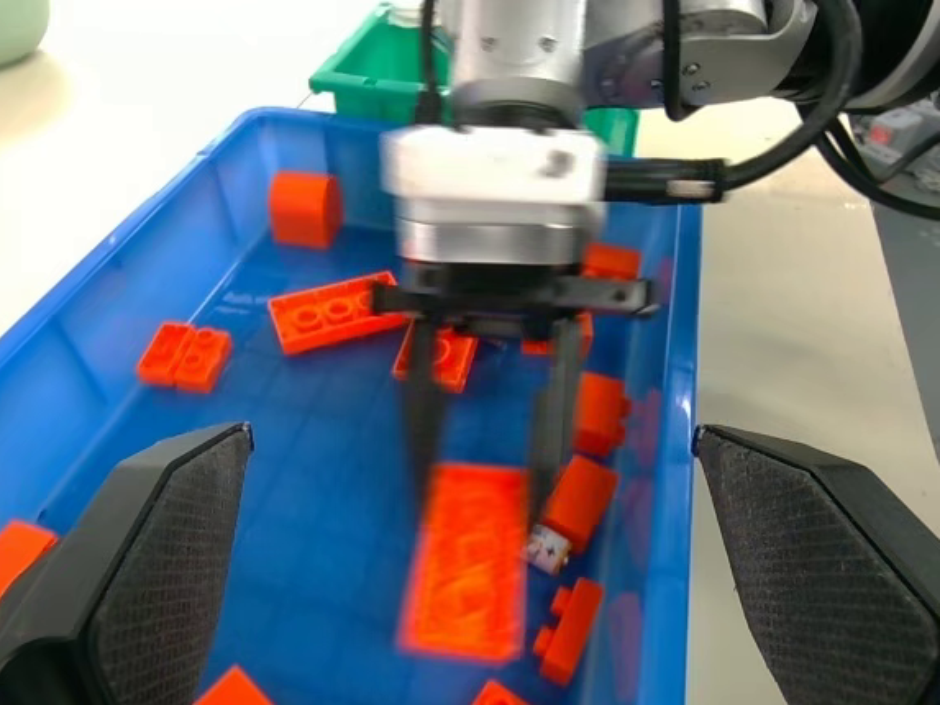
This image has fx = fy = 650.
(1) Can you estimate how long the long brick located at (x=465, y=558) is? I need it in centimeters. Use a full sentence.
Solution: A ruler laid along the long brick located at (x=465, y=558) would read about 6.7 centimeters.
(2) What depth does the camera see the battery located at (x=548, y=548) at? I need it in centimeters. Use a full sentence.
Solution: The camera sees the battery located at (x=548, y=548) at a depth of 21.9 centimeters.
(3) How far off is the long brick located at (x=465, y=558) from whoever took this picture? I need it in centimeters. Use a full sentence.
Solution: The distance from the camera to the long brick located at (x=465, y=558) is 21.8 centimeters.
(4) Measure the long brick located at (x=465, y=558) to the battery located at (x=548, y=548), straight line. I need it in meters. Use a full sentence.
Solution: As the crow flies, the long brick located at (x=465, y=558) to the battery located at (x=548, y=548) is 0.029 meters.
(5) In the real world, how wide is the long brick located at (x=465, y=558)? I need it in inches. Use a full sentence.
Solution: To grasp the long brick located at (x=465, y=558), the gripper must open about 1.4 inches.
